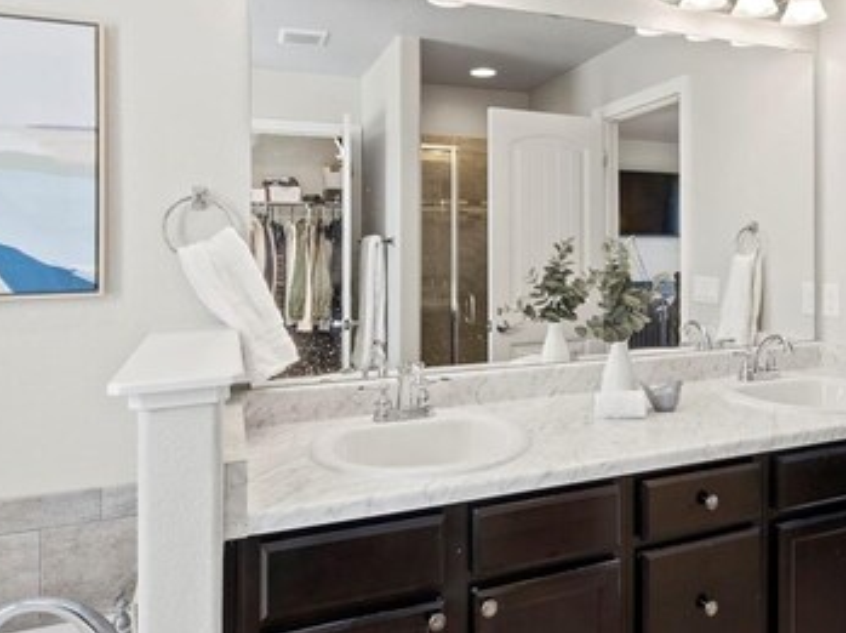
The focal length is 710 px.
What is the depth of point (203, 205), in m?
1.743
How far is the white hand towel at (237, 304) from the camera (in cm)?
174.2
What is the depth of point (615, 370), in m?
1.973
